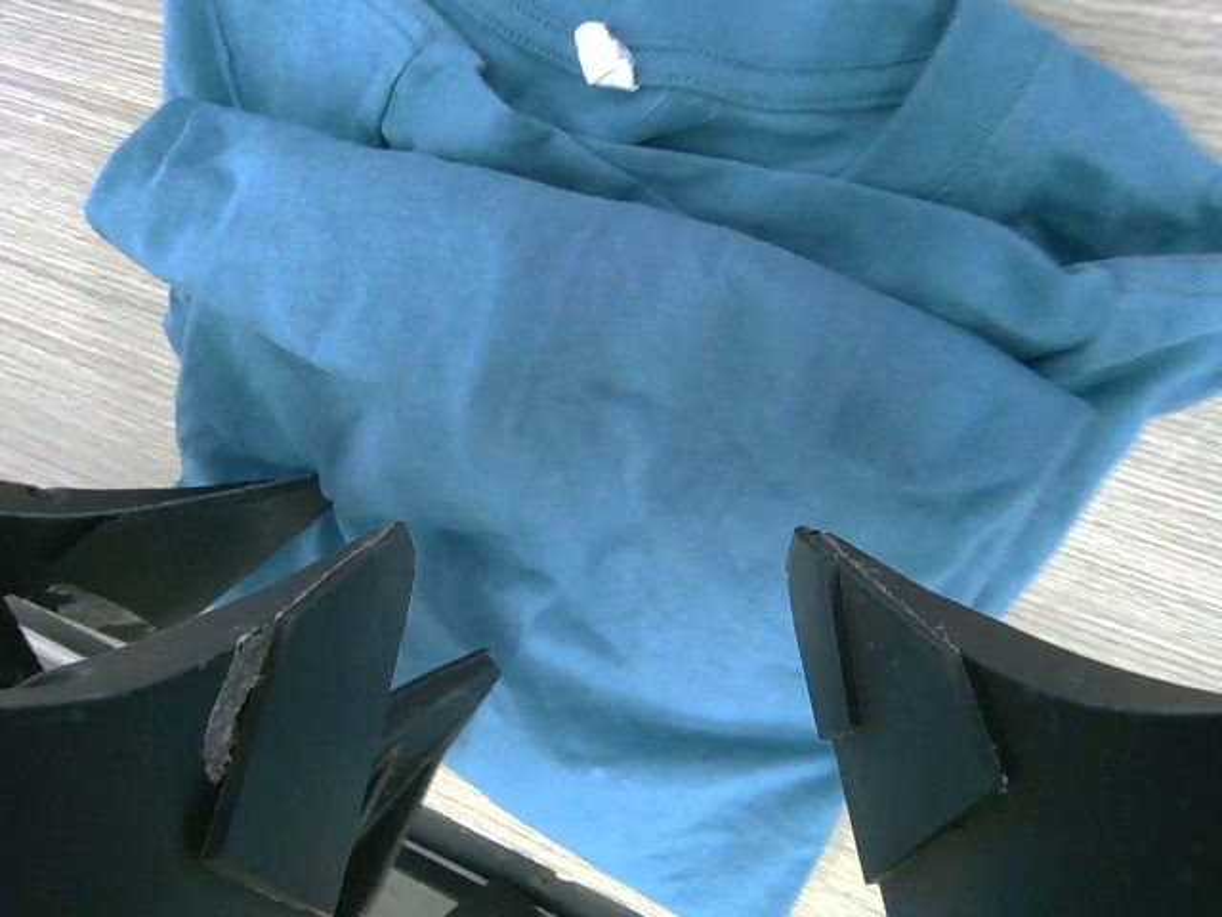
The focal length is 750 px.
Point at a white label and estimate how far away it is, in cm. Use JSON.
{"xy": [606, 54], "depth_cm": 18.8}
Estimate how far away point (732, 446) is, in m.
0.160
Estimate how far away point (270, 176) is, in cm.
17.9
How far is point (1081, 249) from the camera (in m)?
0.167
